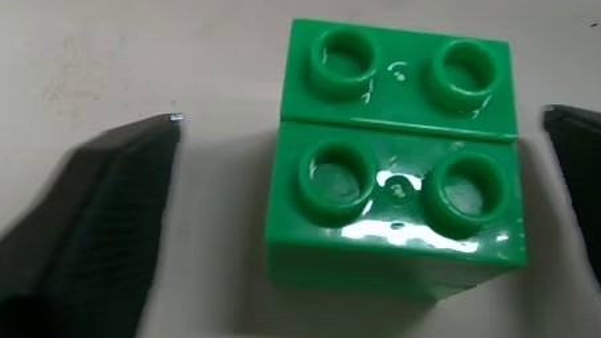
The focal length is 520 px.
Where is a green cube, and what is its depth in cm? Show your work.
Location: (399, 165)
Edges: (277, 151), (521, 180)
Size in the image = sqrt((521 - 277)^2 + (180 - 151)^2) = 246 px
Physical size ≈ 3.5 cm
Depth = focal length * physical size / size in the image = 520 * 3.5 / 246 = 7.4 cm
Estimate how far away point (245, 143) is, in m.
0.105
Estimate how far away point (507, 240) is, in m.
0.070
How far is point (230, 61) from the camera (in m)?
0.113
